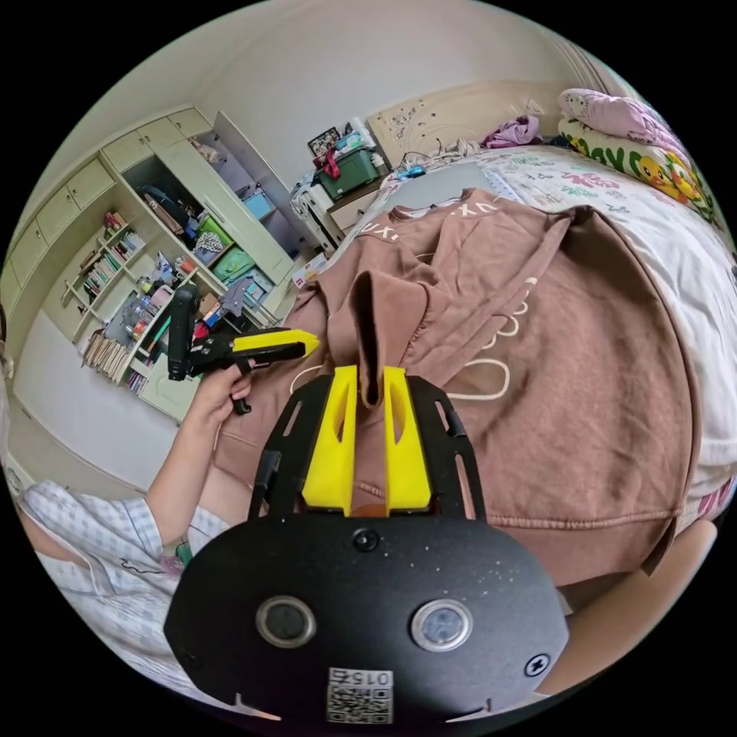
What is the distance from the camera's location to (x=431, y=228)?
17.82 inches

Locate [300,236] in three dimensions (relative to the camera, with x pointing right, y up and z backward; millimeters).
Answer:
(-969, 2000, -2725)

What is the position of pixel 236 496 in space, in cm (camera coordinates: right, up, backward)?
(-23.8, -22.4, -31.7)

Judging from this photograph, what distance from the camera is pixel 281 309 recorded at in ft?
7.714

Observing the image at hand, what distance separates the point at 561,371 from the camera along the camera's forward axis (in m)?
0.155

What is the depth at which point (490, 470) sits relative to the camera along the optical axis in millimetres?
147

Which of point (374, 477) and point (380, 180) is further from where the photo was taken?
point (380, 180)

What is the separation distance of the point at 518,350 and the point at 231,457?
458 mm

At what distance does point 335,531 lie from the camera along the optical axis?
4.9 cm

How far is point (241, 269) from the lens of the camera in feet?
6.819

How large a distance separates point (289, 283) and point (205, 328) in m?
1.149

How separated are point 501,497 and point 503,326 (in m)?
0.177

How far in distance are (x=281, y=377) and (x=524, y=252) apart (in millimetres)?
460

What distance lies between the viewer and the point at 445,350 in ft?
0.774

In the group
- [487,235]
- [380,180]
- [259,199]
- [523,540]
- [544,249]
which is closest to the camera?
[523,540]

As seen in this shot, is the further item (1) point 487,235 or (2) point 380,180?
(2) point 380,180

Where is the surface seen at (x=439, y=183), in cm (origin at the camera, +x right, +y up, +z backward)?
(34.5, 90.2, -76.2)

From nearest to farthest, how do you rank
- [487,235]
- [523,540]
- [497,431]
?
1. [523,540]
2. [497,431]
3. [487,235]

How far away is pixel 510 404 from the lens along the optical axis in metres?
0.168

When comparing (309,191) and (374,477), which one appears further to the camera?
(309,191)

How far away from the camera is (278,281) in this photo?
2.453 m

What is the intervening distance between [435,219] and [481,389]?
0.513 meters

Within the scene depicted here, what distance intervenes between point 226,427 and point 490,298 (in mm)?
485
